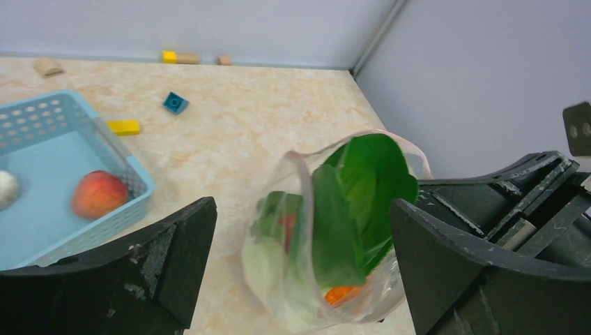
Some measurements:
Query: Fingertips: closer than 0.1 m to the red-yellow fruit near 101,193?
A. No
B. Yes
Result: A
